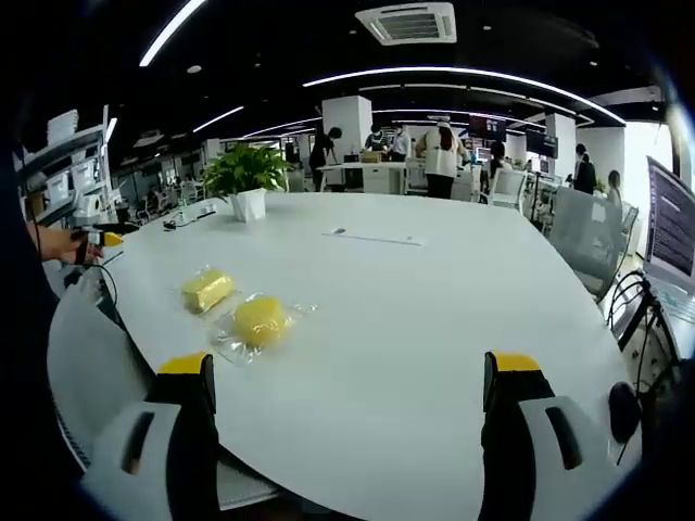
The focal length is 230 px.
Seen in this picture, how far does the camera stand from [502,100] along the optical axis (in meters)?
3.463

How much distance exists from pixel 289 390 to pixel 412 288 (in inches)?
11.04

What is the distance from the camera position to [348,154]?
4.927 metres

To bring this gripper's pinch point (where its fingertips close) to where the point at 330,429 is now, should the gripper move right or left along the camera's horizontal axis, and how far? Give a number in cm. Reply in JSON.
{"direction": "left", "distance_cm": 3.0}

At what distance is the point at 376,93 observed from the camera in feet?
14.745

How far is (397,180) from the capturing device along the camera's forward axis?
331.8 cm

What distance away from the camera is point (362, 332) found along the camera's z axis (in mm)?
317

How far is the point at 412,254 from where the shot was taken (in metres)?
0.545

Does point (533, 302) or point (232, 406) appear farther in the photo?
point (533, 302)

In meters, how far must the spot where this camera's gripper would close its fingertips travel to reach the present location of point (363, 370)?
0.153

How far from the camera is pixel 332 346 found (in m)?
0.295

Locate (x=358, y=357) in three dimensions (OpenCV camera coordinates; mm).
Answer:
(13, 130, 275)

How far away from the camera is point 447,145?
84.63 inches

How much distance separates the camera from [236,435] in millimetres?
164

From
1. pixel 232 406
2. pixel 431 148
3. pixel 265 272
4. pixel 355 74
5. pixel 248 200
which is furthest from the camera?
pixel 355 74

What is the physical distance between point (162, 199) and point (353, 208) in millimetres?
6140

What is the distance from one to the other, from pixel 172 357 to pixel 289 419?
0.218m

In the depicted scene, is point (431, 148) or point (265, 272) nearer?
point (265, 272)

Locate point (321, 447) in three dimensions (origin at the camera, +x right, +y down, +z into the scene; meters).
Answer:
(-0.026, 0.186, 0.164)

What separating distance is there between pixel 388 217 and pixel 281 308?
597 mm

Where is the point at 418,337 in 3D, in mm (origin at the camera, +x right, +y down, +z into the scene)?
(98, 114, 300)

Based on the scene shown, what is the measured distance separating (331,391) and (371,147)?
4.495 meters

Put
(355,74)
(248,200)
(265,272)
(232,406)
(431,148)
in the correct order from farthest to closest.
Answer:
1. (355,74)
2. (431,148)
3. (248,200)
4. (265,272)
5. (232,406)

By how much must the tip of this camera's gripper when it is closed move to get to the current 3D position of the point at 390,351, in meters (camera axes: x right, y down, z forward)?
(0.043, 0.070, 0.154)

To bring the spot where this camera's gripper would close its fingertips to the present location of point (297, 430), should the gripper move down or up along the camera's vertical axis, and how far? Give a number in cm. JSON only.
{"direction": "down", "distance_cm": 12.3}

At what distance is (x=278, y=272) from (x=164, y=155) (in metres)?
6.568
